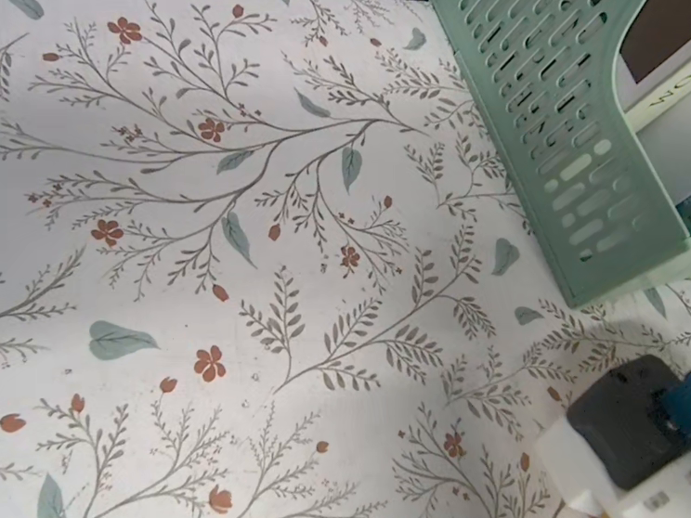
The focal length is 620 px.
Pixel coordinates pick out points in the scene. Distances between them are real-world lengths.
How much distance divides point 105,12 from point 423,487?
299mm

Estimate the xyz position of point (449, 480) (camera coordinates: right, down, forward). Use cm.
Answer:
(5.1, 10.7, 32.9)

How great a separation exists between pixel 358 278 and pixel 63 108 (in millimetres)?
179

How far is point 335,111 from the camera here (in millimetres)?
398

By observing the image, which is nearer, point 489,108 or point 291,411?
point 291,411

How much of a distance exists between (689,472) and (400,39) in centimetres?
32.6

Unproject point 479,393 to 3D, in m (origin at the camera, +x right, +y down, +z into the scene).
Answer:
(0.073, 0.071, 0.361)

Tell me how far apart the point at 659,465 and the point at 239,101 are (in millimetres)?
269

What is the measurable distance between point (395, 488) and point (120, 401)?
140mm

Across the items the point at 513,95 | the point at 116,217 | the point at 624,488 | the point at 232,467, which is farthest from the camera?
the point at 513,95

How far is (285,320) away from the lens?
1.056 ft

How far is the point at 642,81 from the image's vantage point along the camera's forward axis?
370 mm

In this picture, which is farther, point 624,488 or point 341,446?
point 341,446

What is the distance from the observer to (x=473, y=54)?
46.1 centimetres

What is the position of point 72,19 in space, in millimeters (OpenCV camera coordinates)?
(-153, -125, 335)

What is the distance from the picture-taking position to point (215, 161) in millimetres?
342

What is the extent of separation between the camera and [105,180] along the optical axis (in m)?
0.306

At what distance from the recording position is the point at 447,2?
0.474m

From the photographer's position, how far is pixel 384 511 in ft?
1.001

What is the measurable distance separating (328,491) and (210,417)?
0.215 ft

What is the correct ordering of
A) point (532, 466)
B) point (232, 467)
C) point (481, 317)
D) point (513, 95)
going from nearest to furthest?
1. point (232, 467)
2. point (532, 466)
3. point (481, 317)
4. point (513, 95)

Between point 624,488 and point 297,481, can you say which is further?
point 297,481

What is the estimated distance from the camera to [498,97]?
44.8 centimetres
